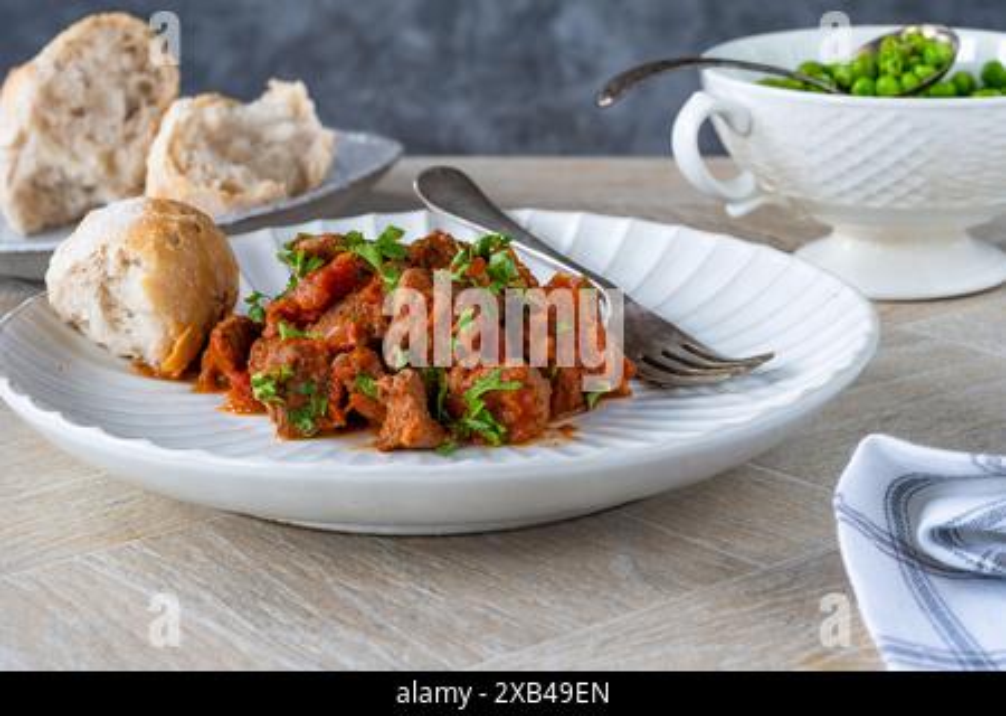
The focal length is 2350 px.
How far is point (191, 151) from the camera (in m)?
0.954
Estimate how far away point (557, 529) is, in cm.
67.1
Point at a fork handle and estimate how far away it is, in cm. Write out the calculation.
Position in the image: (488, 215)
Edge pixels: (419, 175), (615, 287)
Size in pixels = sqrt((615 - 419)**2 + (287 - 175)**2) = 226 px
Actual size ~ 8.1 cm
Depth = focal length * actual size / size in pixels = 2350 * 8.1 / 226 = 84.2 cm
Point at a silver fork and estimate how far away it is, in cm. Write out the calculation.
Position in the image: (640, 323)
Edge pixels: (421, 175), (729, 377)
Size in pixels = sqrt((729 - 421)**2 + (377 - 175)**2) = 368 px
Actual size ~ 11.6 cm
Depth = focal length * actual size / size in pixels = 2350 * 11.6 / 368 = 74.1 cm
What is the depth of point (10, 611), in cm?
63.2
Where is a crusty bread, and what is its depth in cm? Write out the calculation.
Position in the image: (146, 280)
Edge pixels: (50, 265), (235, 296)
Size in pixels = sqrt((235 - 50)**2 + (296 - 265)**2) = 188 px
Actual size ~ 6.0 cm
Depth = focal length * actual size / size in pixels = 2350 * 6.0 / 188 = 75.0 cm
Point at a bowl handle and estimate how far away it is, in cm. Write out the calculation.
Position in the image: (694, 159)
Edge pixels: (691, 97), (741, 215)
Size in pixels = sqrt((741 - 691)**2 + (215 - 97)**2) = 128 px
Actual size ~ 5.0 cm
Depth = focal length * actual size / size in pixels = 2350 * 5.0 / 128 = 91.8 cm
